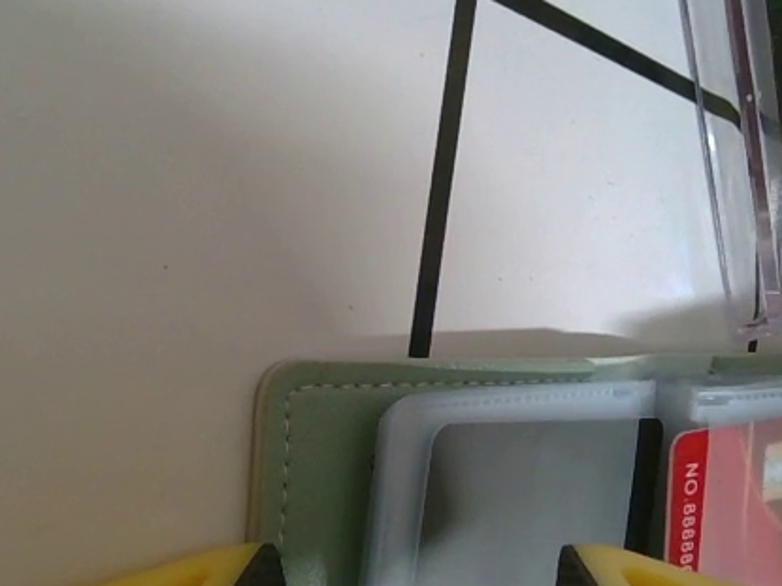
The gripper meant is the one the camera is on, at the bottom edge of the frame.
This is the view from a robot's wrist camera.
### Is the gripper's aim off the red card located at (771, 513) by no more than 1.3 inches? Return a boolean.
false

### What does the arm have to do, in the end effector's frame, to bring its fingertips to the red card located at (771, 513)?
right: 2.6 inches, down: 0.9 inches, forward: 1.5 inches

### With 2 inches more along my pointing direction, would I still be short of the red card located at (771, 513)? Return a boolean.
false

